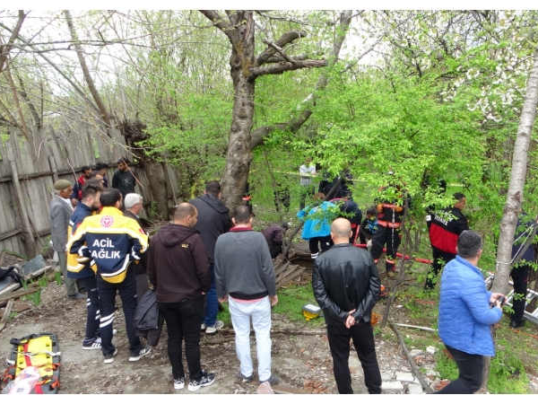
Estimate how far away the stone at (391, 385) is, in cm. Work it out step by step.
Endpoints: (381, 385), (403, 386)
Actual span ≈ 21.3 cm
Apparent span = √((403 - 381)² + (386 - 385)²) = 22 px
Focal length ≈ 400 px
Depth = focal length × actual span / apparent span = 400 × 21.3 / 22 = 387.3 cm
